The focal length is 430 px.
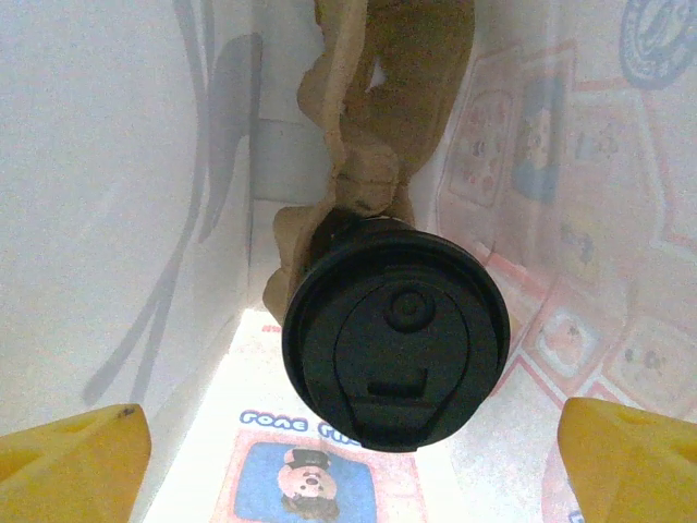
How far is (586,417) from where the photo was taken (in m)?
0.084

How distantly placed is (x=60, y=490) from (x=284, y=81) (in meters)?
0.226

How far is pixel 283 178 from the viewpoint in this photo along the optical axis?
264 mm

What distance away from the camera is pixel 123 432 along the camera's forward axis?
3.32 inches

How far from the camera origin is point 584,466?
8.6 centimetres

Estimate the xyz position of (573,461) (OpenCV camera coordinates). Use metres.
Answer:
(0.048, 0.042, 0.090)

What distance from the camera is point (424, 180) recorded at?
25.3 centimetres

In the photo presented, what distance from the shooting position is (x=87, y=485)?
0.241 feet

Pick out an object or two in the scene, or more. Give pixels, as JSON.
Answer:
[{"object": "white paper bag", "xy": [108, 196]}, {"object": "takeout coffee", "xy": [394, 338]}]

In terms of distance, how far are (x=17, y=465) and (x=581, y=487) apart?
0.105 metres

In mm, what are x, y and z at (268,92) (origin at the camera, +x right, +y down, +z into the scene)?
(-47, -98, 245)

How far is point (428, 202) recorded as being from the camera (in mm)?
256

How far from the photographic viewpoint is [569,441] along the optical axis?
91 millimetres

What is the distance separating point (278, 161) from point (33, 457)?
0.212 metres

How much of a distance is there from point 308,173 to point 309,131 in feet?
0.083
